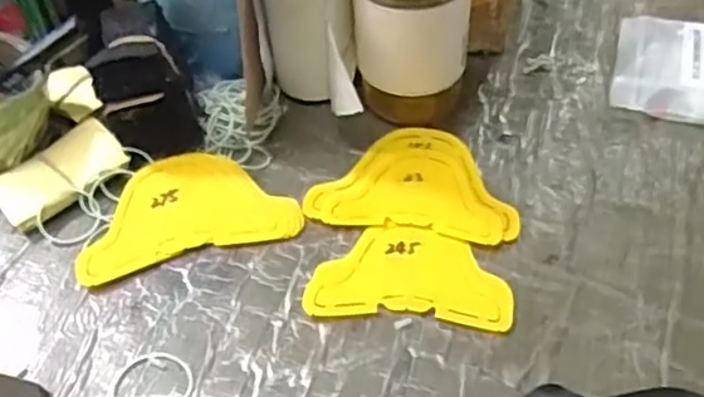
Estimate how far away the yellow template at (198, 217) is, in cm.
51.3
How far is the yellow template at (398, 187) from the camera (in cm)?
52.4
